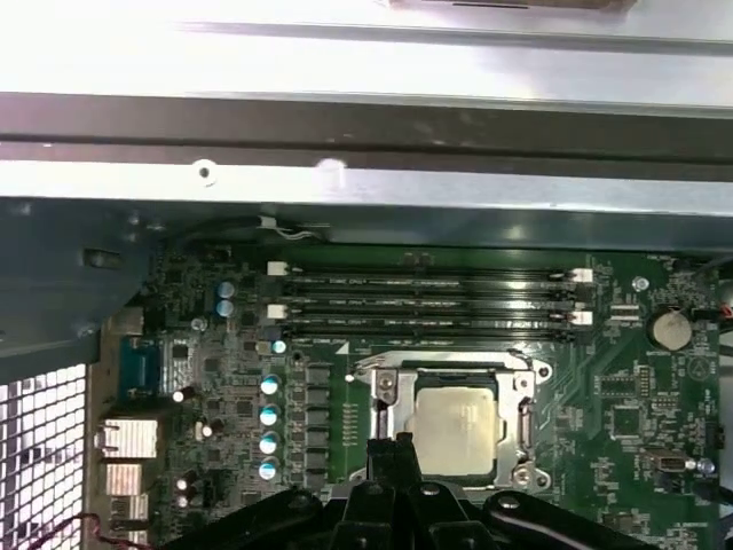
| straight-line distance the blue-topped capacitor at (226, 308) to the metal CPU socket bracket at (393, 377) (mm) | 88 |
